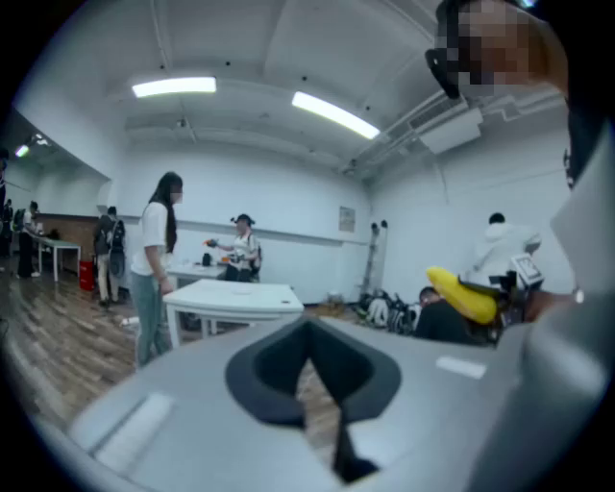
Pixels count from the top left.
How far apart, point to point, are the spot at pixel column 188, row 258 and the spot at pixel column 276, row 182 (cm)? Round it. -> 219
What distance is the spot at pixel column 240, row 206 from the camera at (cm)? Round it. -> 245
distance the spot at pixel column 240, row 206 and the spot at pixel column 399, row 263
[cm] Round it. -> 326
How far is the spot at pixel column 276, row 182 from where the picture was taken (cm)? Round it. -> 268
distance from camera to the spot at pixel column 263, row 236 (cm)? Round it. -> 265
Looking at this photo, what's the depth of the spot at pixel column 246, row 134 (cm)? Round it. -> 205
